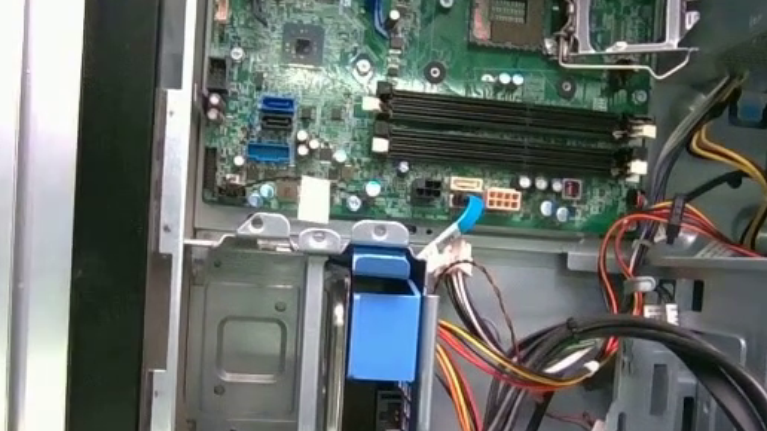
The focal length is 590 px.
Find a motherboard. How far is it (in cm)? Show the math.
Pixel: (384, 66)
Opposite edges: (206, 48), (647, 73)
Size in the image = sqrt((647 - 206)**2 + (73 - 48)**2) = 442 px
Real size ~ 24.2 cm
Distance from the camera = focal length * real size / size in the image = 590 * 24.2 / 442 = 32.3 cm
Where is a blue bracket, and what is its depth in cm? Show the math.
Pixel: (387, 311)
Opposite edges: (383, 379), (388, 248)
Size in the image = sqrt((388 - 383)**2 + (379 - 248)**2) = 131 px
Real size ~ 4.0 cm
Distance from the camera = focal length * real size / size in the image = 590 * 4.0 / 131 = 18.0 cm
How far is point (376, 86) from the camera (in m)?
0.314
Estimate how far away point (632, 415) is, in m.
0.294
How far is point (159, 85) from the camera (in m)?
0.155
